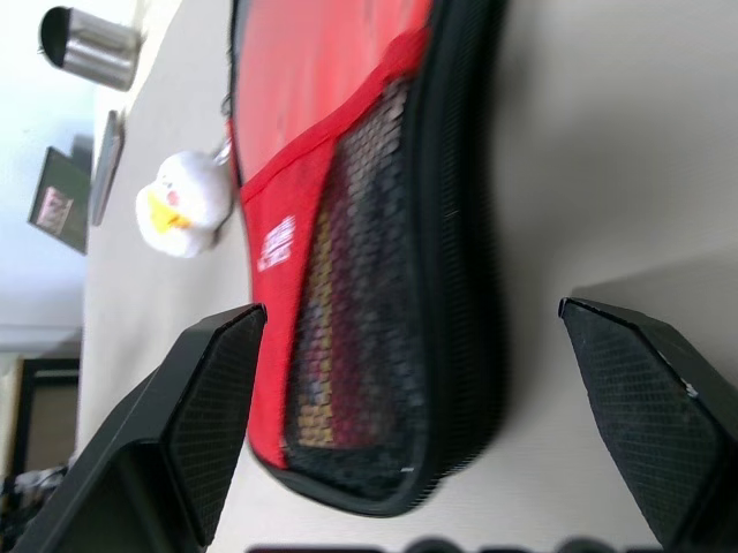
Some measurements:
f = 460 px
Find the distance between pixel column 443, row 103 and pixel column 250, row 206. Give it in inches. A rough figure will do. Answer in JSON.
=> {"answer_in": 4}
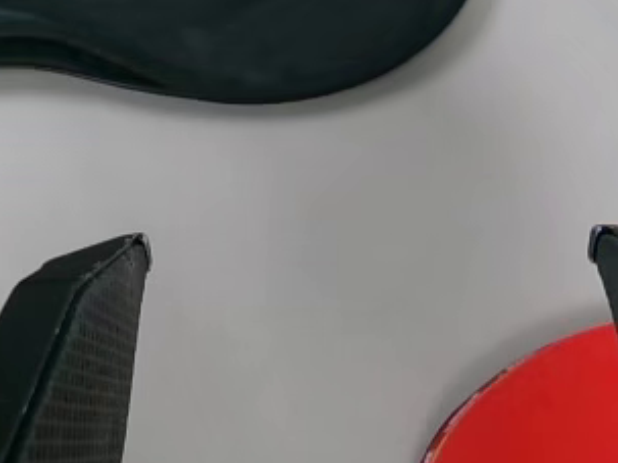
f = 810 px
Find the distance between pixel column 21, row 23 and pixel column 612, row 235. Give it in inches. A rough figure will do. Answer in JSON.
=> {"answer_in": 8}
